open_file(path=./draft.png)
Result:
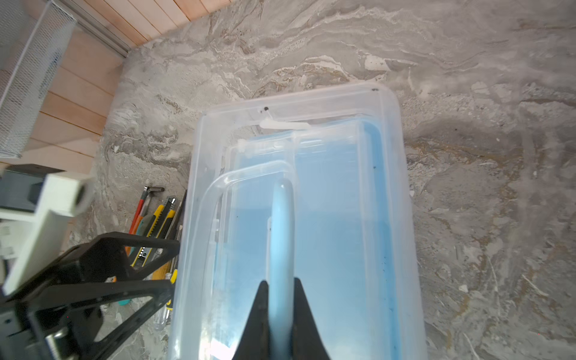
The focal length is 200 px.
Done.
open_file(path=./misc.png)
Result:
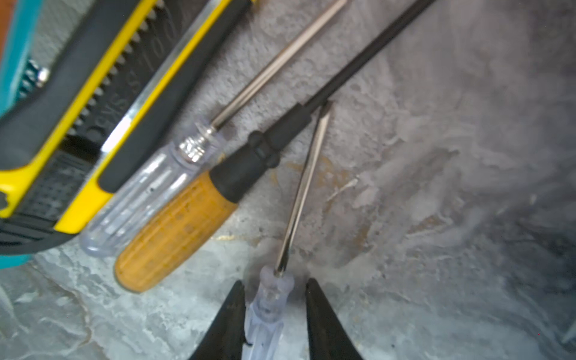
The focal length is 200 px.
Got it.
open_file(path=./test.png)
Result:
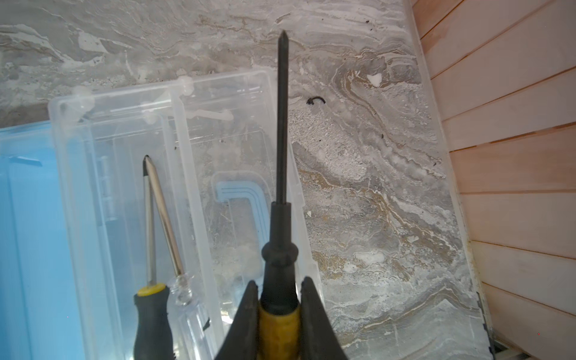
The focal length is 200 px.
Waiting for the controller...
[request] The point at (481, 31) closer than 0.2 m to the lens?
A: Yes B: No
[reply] B
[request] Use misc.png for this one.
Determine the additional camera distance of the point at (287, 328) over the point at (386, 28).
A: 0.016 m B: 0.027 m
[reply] B
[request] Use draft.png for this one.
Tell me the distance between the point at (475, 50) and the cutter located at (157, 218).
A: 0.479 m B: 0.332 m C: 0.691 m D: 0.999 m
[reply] A
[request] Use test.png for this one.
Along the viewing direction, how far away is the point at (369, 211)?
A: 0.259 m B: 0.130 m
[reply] A
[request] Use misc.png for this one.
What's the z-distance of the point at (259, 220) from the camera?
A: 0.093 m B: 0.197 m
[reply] A
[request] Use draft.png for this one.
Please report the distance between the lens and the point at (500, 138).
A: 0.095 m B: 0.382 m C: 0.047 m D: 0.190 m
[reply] D
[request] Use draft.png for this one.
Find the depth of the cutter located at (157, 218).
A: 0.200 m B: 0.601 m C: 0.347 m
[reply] C
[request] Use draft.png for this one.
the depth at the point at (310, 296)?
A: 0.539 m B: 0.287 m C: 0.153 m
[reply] C
